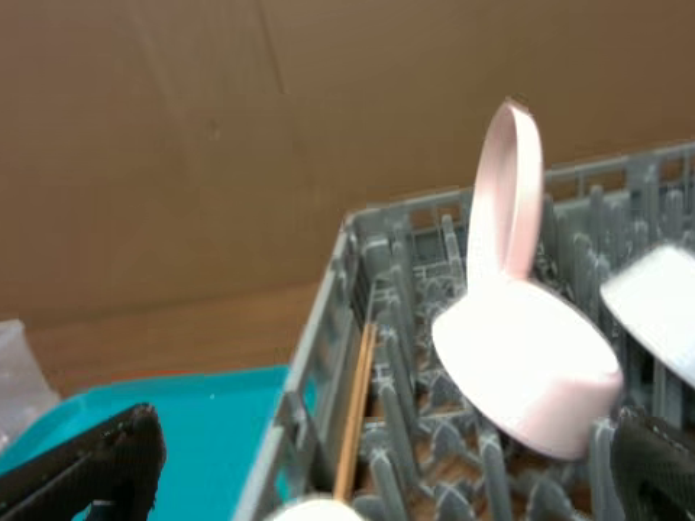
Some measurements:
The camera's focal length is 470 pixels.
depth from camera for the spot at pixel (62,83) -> 598 mm
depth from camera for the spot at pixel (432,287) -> 511 mm
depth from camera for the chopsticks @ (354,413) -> 360 mm
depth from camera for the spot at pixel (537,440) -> 234 mm
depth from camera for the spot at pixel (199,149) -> 610 mm
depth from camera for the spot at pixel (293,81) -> 558 mm
